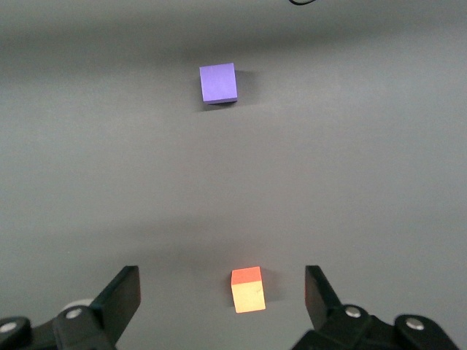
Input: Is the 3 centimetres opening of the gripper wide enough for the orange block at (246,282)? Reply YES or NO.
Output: NO
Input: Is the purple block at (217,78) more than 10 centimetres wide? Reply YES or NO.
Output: NO
